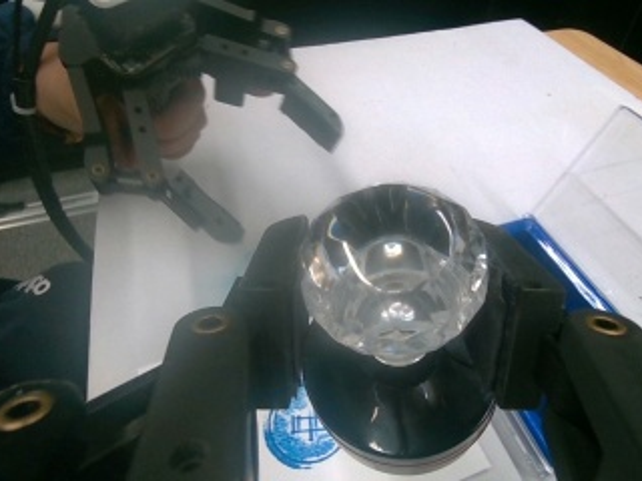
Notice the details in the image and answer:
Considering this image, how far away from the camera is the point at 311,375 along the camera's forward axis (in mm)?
94

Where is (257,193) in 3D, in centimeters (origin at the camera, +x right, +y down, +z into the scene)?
(-4.5, -3.4, 32.1)

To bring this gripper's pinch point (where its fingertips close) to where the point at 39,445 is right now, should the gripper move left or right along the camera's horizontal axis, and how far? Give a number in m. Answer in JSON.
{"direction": "left", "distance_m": 0.048}

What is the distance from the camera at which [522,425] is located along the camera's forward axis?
0.195 metres

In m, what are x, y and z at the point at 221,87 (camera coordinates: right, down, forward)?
(-0.054, -0.085, 0.244)

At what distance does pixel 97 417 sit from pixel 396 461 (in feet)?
0.179

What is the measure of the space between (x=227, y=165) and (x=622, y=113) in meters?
0.264

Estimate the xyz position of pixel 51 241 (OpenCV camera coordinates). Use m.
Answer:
(-0.697, 0.002, 1.165)

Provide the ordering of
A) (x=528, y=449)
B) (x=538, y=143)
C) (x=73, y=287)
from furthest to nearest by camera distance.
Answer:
1. (x=538, y=143)
2. (x=73, y=287)
3. (x=528, y=449)

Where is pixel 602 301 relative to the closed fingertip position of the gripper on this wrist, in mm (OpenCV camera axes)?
(142, 28, 122)

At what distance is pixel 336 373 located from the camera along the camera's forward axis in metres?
0.093

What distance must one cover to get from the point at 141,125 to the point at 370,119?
226 mm

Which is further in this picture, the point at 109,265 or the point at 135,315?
the point at 109,265

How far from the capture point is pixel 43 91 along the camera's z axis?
0.255 meters

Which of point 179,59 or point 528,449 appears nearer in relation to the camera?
point 528,449

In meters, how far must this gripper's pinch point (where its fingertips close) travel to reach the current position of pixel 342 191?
0.213

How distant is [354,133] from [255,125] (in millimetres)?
85

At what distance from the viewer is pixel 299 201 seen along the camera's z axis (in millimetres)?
314

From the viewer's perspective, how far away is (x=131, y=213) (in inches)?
12.20

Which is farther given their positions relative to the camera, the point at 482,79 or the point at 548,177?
the point at 482,79

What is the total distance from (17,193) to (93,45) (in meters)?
1.302

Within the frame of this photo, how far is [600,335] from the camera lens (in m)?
0.064

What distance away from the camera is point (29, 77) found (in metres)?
0.249

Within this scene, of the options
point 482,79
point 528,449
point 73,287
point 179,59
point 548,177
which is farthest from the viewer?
point 482,79

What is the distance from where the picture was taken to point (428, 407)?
0.285 ft

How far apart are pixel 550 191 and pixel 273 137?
8.80 inches

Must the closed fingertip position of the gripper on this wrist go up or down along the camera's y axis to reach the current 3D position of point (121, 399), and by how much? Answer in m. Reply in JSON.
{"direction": "down", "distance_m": 0.018}
